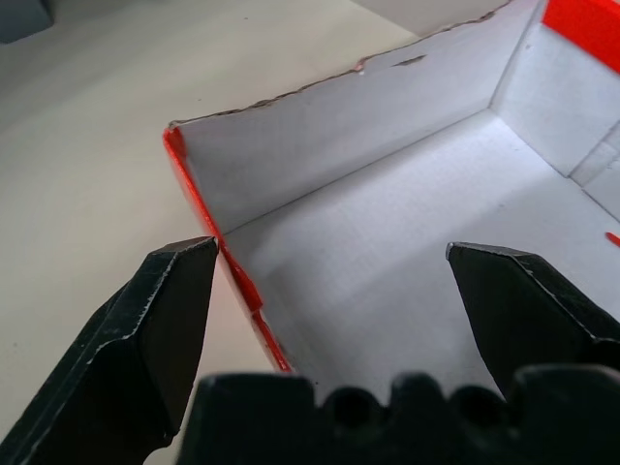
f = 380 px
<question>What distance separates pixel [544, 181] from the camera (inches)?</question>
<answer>8.4 in.</answer>
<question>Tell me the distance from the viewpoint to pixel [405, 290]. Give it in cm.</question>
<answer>18.2 cm.</answer>
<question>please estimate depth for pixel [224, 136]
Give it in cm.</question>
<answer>14.6 cm.</answer>
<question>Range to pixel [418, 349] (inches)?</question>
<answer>6.5 in.</answer>
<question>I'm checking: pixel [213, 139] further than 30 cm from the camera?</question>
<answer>Nope.</answer>
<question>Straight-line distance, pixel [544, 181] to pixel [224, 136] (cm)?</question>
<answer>18.0 cm.</answer>
